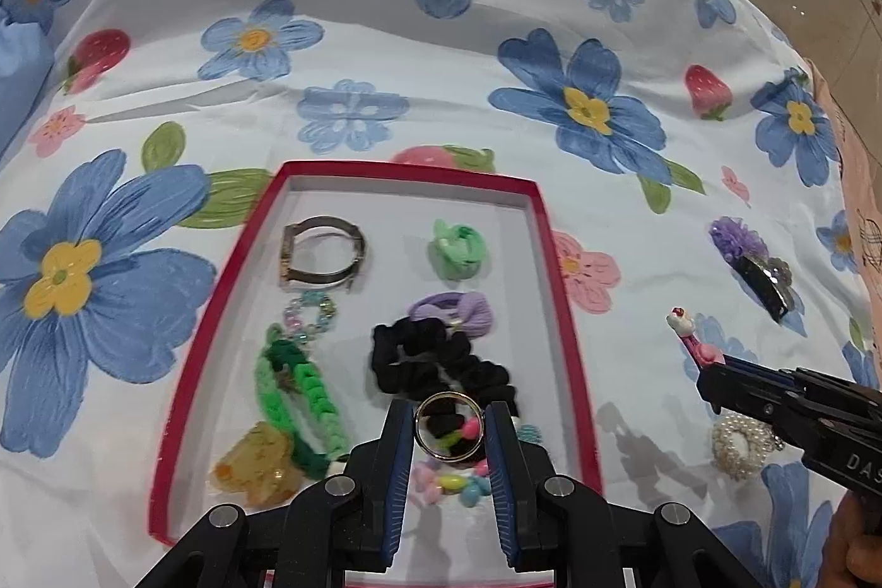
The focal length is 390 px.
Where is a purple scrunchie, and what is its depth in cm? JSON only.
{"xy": [467, 310], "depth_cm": 23.3}
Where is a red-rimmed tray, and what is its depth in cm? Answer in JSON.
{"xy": [450, 552], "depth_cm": 16.3}
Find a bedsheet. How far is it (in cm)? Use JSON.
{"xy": [516, 36], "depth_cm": 40.8}
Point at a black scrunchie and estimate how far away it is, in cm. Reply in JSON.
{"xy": [484, 382], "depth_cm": 20.3}
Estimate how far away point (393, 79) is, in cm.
37.3
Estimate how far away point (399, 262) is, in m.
0.269
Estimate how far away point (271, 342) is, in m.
0.196
